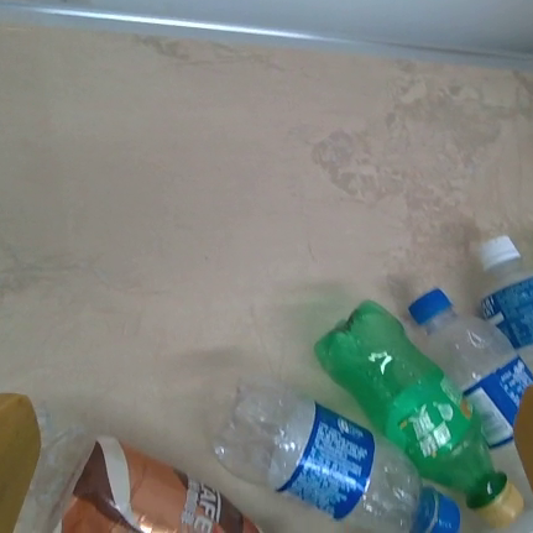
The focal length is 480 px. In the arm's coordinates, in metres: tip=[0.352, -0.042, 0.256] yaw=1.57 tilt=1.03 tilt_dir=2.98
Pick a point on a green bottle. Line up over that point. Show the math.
Green bottle: at (402, 390)
Going straight down, the gripper lands at: (175, 481)
Gap right in the image ~ 0.138 m
Gap up in the image ~ 0.056 m
Image right, in the arm's axes = (cos(yaw), sin(yaw)) = (cos(1.57), sin(1.57)) = (0.001, 1.000)
Image up, in the arm's axes = (-sin(yaw), cos(yaw)) = (-1.000, 0.001)
Move = gap right * image right + gap up * image up = 0.138 * (0.001, 1.000) + 0.056 * (-1.000, 0.001) = (-0.056, 0.138) m
New position = tip + move = (0.352, -0.042) + (-0.056, 0.138) = (0.296, 0.096) m
Distance to move = sqrt((-0.056)**2 + 0.138**2) = 0.149 m
Lined up before the move (within 0.02 m)? 0.149 >= 0.02, so no
